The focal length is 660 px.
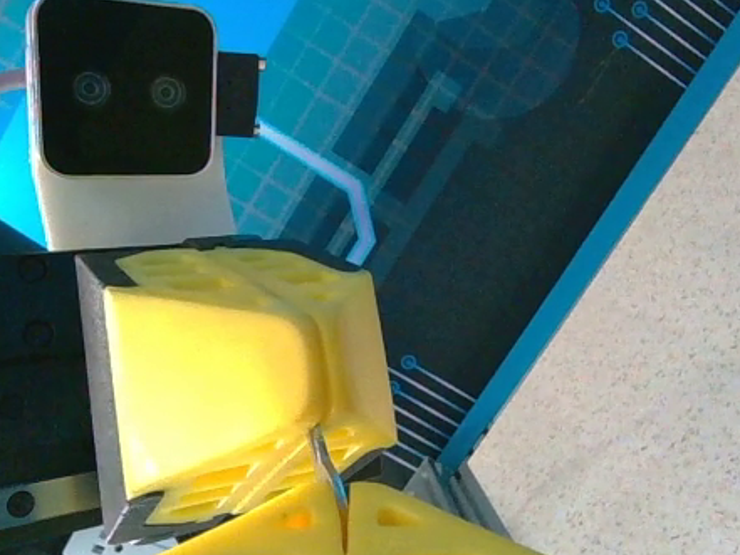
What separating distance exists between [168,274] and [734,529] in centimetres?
41.2

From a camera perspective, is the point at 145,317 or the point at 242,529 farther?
the point at 145,317

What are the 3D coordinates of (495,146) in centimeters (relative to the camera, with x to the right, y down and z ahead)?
(13.9, -14.5, 73.6)

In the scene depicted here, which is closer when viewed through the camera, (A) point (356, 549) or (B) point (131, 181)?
(A) point (356, 549)

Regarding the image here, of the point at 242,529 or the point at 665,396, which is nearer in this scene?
the point at 242,529

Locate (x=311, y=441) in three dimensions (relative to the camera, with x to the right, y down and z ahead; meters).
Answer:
(-0.009, 0.024, 0.096)

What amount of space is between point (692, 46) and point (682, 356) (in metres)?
0.407

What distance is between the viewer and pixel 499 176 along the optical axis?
744mm

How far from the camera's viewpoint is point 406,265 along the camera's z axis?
751 millimetres

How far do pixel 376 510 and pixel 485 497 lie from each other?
61.6 centimetres

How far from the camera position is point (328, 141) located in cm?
71.0

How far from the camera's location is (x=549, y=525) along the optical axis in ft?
1.789

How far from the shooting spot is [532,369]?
27.50 inches

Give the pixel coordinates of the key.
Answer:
(328,463)

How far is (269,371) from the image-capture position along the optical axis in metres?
0.094

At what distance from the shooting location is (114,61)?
0.490 feet

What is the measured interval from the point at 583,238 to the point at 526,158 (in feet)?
0.386

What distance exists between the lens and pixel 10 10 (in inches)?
25.27
